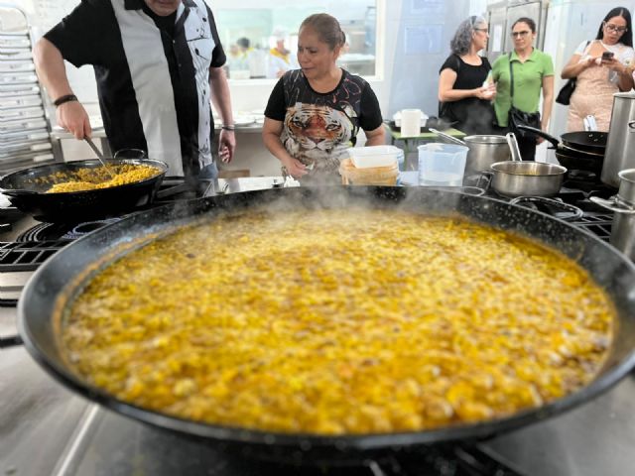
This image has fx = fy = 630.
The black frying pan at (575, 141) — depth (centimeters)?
277.8 cm

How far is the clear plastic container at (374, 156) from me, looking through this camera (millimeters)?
2472 mm

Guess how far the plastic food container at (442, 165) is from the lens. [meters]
2.623 m

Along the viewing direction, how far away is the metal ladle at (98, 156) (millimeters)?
2483 mm

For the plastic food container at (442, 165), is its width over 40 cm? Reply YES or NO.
NO

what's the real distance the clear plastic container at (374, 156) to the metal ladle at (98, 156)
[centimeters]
108.3 cm

